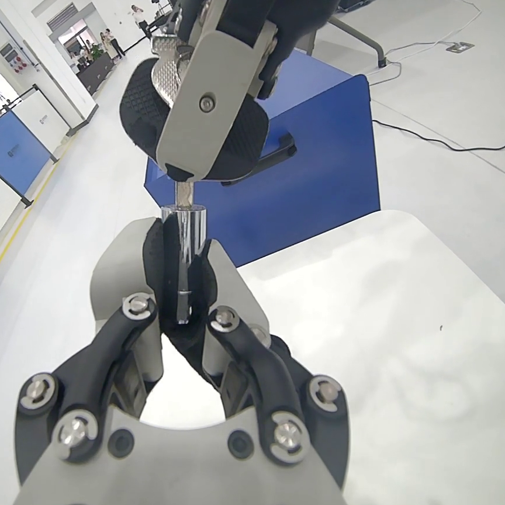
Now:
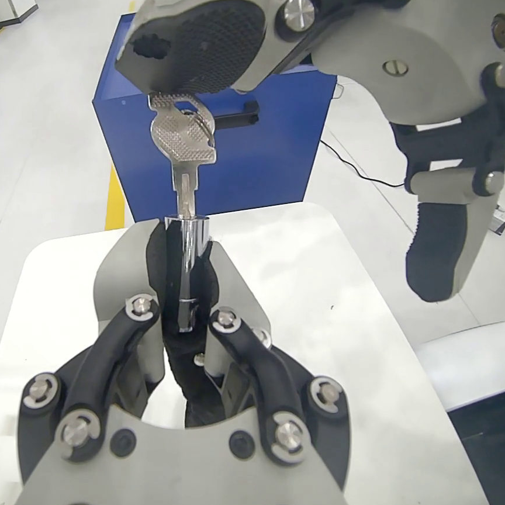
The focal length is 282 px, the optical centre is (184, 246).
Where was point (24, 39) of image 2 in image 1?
[94, 135]
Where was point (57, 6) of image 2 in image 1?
[112, 98]
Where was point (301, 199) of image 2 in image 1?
[377, 207]
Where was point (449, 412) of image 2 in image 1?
out of view
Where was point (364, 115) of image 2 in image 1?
[435, 83]
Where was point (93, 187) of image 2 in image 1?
hidden
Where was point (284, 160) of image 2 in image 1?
[341, 174]
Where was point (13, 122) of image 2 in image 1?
[98, 205]
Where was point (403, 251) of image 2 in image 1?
out of view
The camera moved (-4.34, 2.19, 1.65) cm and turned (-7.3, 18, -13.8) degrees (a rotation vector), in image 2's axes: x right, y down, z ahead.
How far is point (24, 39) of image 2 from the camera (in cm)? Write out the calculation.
In image 1: (94, 135)
Lens distortion: too large to triangulate
Depth by eye ≈ 390.0 cm
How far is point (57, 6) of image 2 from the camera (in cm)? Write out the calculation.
In image 1: (112, 98)
Lens distortion: too large to triangulate
Depth by eye ≈ 498.6 cm
